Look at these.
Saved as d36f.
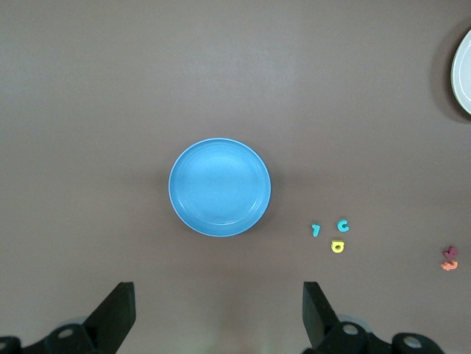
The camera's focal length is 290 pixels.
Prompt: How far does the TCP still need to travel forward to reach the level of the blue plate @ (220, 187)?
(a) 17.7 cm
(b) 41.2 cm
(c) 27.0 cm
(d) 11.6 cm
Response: b

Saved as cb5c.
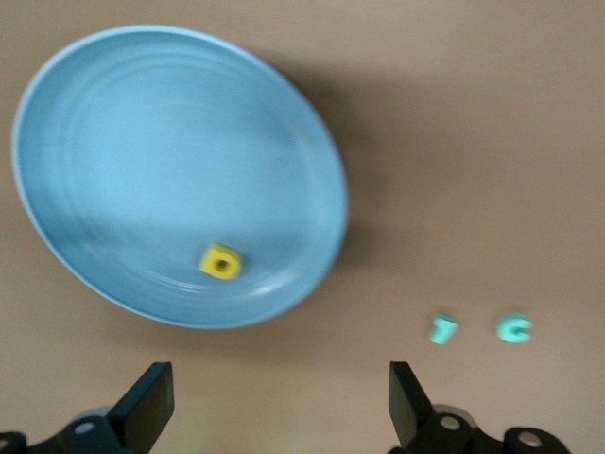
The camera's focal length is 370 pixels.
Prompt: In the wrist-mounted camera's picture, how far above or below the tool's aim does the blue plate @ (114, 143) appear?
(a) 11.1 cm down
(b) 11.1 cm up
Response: b

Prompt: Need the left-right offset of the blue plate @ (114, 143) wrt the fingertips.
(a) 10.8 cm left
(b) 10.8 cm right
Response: a

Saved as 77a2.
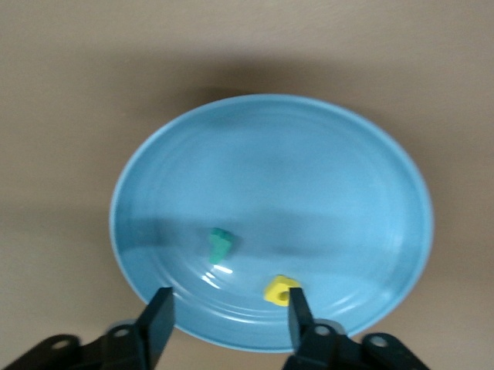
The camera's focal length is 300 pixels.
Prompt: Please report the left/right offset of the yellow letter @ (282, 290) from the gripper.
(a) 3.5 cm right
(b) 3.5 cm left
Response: a

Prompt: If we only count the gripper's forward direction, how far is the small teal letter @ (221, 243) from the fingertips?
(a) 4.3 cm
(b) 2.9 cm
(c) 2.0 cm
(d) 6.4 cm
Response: a

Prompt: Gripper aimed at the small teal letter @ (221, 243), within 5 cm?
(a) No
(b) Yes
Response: b

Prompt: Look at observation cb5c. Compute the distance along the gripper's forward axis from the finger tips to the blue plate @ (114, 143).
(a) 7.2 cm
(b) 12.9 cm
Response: a

